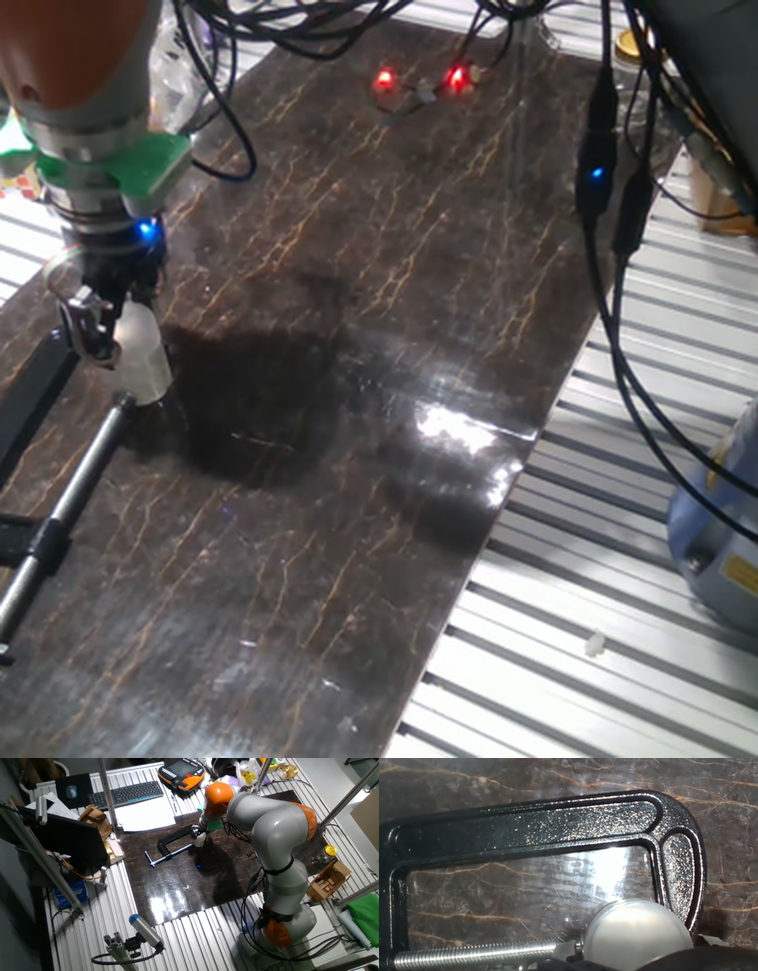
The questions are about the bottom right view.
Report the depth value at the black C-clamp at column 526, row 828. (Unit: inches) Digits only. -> 10.7
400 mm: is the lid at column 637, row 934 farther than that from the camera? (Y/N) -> N
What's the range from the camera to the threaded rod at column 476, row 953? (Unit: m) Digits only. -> 0.257
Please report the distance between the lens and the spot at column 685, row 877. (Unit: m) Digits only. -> 0.255
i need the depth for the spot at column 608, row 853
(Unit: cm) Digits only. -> 27.6
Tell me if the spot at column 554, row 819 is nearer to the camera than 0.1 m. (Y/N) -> N
